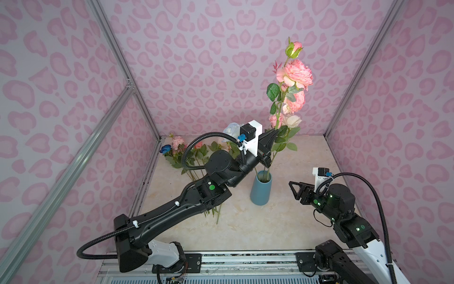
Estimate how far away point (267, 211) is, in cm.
89.6
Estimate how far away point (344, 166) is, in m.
1.09
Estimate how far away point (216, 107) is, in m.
1.10
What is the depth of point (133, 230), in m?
0.40
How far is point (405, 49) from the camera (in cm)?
70.0
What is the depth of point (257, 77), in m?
0.96
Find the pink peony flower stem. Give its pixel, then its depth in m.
(177, 141), 1.046 m
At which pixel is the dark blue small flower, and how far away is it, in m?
(166, 148), 1.070 m
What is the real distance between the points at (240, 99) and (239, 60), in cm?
22.5
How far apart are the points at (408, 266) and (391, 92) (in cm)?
71.8
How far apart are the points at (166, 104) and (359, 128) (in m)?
1.11
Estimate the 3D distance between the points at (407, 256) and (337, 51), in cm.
93.3
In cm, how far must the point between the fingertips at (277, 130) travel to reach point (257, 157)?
10.6
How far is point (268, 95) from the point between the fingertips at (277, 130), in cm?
13.3
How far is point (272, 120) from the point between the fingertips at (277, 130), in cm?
16.3
